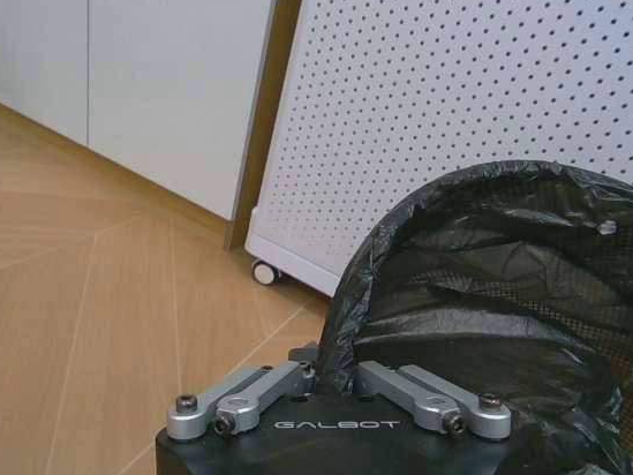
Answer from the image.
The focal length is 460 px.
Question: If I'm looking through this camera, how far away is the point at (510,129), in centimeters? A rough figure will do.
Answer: 57 cm

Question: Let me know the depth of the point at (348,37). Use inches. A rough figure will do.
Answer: 25 in

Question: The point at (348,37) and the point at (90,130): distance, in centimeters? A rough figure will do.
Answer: 64 cm

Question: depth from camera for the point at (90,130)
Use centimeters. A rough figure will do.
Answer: 97 cm

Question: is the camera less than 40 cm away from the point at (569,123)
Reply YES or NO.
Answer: NO

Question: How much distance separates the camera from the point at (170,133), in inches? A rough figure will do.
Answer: 34 in

